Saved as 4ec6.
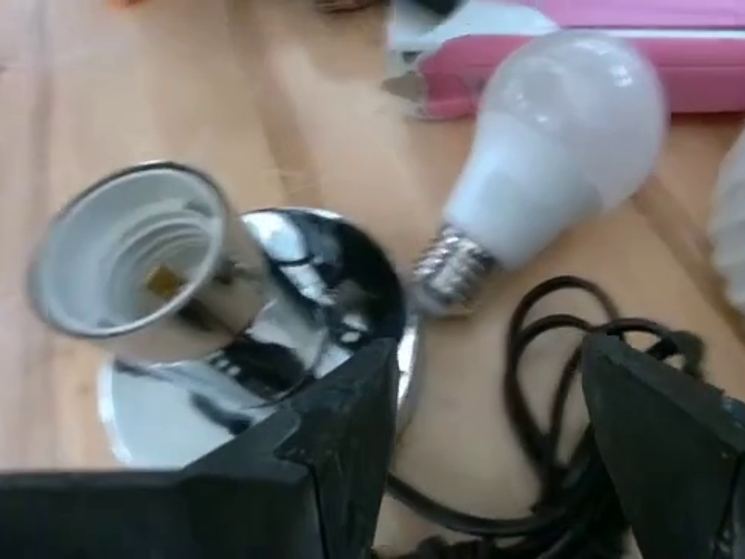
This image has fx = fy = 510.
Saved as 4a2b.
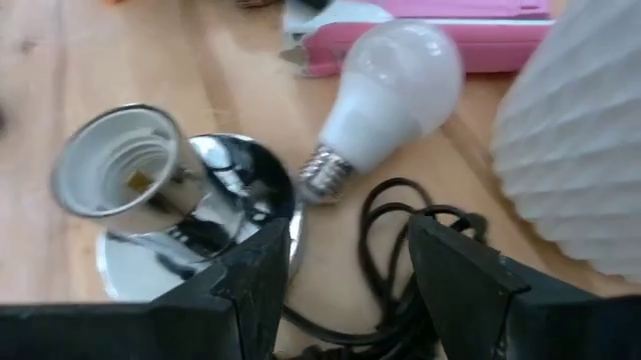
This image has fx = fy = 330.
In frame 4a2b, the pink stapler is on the right.
